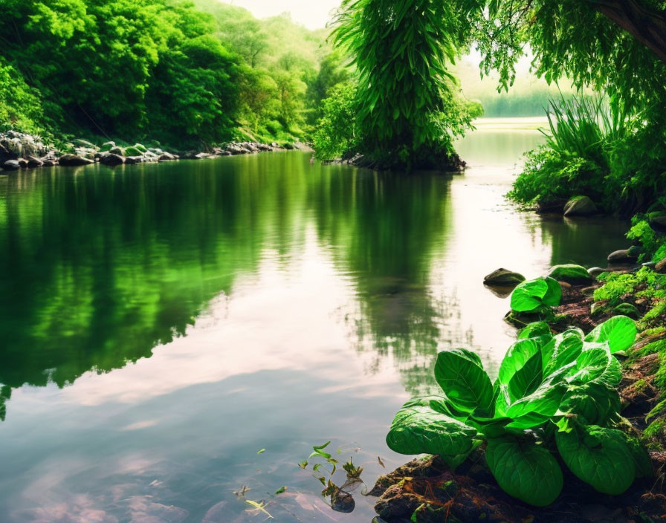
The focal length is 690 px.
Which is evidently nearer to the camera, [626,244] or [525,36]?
[525,36]

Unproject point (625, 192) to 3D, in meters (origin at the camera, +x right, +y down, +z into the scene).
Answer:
(5.51, -1.30, 13.07)

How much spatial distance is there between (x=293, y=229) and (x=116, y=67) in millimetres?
41687

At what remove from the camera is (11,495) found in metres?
3.61

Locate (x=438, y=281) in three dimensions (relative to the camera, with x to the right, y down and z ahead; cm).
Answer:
(131, 25, 863)

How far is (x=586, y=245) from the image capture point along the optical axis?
35.5 ft

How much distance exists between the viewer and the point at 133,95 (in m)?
52.0

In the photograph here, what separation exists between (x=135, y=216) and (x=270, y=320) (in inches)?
358

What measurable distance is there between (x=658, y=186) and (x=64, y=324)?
32.0ft

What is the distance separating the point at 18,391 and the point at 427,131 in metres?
3.69

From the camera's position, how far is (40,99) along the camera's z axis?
44500 millimetres

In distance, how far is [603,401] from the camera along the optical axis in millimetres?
3701

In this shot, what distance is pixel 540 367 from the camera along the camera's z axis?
379 centimetres

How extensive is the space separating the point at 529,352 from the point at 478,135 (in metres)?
78.7

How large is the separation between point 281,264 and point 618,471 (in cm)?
682

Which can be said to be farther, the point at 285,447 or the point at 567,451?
the point at 285,447

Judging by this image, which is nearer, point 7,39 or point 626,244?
point 626,244

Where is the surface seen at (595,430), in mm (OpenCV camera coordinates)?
(1328, 855, 3506)

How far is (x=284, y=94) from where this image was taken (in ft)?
259

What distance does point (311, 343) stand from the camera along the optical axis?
6.12 m

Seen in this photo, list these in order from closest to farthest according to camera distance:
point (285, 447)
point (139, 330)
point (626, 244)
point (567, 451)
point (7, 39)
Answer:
point (567, 451), point (285, 447), point (139, 330), point (626, 244), point (7, 39)

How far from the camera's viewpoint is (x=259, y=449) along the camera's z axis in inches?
160

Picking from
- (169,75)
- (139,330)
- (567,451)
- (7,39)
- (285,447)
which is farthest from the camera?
(169,75)
